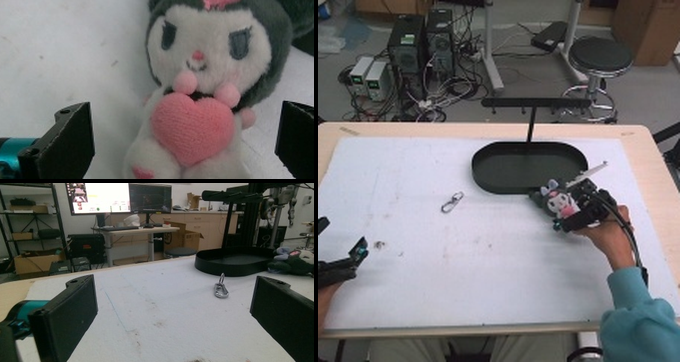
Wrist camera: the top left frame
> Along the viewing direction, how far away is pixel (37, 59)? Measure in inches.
5.9 in
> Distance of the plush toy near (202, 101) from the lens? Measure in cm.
8.8 cm
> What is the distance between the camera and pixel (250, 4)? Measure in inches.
3.8 in
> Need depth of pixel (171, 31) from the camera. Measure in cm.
10.3 cm
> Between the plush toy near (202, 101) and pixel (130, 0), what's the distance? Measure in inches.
3.9 in
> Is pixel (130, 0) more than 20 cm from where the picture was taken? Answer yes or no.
no
